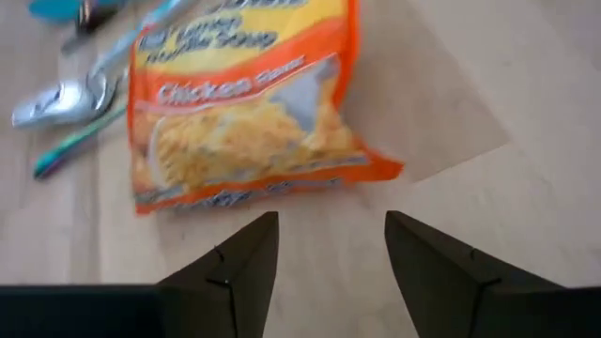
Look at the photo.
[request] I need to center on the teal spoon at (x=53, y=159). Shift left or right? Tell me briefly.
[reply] Left, no doubt.
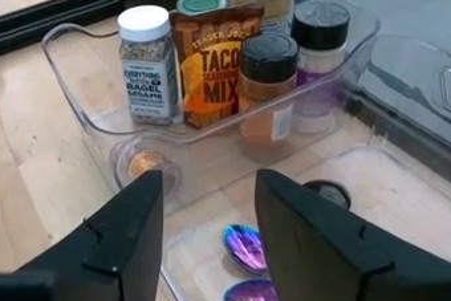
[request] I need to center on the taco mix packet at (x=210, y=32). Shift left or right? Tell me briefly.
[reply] Right, no doubt.
